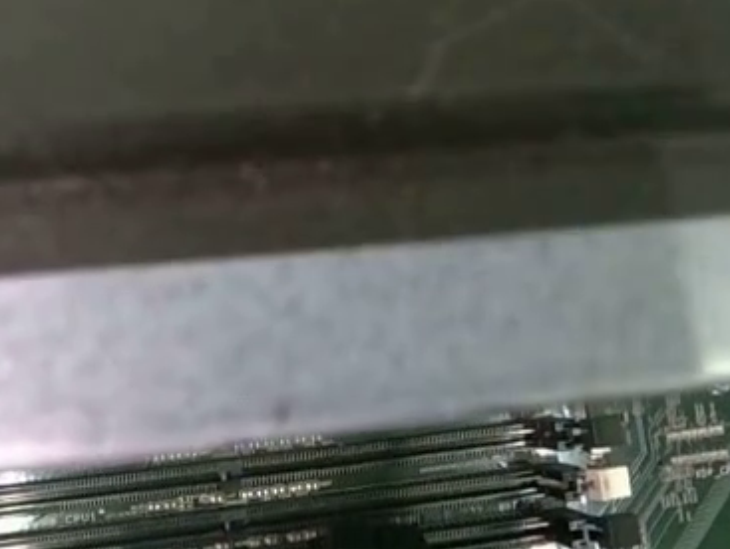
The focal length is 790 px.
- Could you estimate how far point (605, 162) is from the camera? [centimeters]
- 3.2 centimeters
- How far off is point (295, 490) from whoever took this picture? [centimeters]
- 17.3 centimeters
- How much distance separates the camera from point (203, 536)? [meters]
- 0.169 meters
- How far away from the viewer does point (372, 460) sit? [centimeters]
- 17.7 centimeters
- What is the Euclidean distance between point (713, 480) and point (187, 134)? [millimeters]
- 194 millimeters
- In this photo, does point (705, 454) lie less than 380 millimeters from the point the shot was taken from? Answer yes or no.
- yes
